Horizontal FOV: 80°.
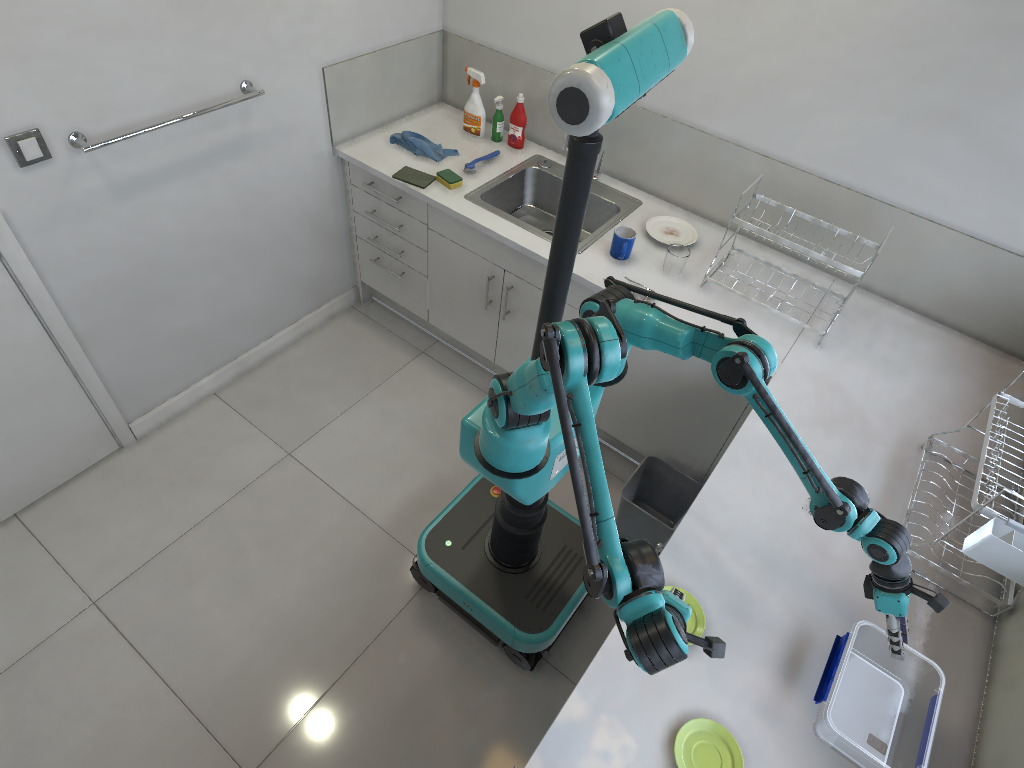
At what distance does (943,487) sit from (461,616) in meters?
1.487

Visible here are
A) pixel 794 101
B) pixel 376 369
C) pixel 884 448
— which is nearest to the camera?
pixel 884 448

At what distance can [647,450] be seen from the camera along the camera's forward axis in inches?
95.94

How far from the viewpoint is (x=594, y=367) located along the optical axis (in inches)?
33.60

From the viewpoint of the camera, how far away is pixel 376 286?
9.756ft

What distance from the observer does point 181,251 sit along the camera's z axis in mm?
2195

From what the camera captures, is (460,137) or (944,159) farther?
(460,137)

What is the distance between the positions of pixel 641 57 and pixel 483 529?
1.576 m

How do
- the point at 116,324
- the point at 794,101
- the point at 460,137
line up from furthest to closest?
the point at 460,137 > the point at 116,324 > the point at 794,101

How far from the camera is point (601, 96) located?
0.771 metres

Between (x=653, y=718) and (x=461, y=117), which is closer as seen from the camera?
(x=653, y=718)

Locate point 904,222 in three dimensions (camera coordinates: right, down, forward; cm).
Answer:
(129.4, -53.2, 199.5)

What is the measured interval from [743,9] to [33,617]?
3.025 m

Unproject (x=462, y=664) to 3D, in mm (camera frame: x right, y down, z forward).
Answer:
(-164, 928, 2003)

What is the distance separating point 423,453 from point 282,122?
1391mm

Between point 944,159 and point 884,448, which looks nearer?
point 884,448

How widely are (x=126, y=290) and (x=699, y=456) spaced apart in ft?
7.009

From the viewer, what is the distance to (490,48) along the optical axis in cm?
258.1

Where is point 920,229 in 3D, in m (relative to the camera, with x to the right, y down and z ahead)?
(1.336, -0.505, 1.979)

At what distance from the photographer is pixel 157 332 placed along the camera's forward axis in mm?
2285

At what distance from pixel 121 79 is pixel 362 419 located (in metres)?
1.446

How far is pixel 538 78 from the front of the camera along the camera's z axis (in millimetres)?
2514

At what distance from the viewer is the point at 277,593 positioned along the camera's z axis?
2099 mm
